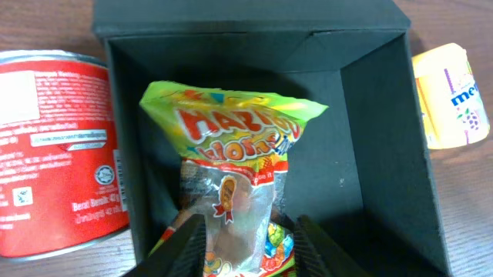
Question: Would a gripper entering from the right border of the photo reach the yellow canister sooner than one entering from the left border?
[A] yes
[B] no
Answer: [A] yes

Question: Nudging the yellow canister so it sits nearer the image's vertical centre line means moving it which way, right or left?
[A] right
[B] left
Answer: [B] left

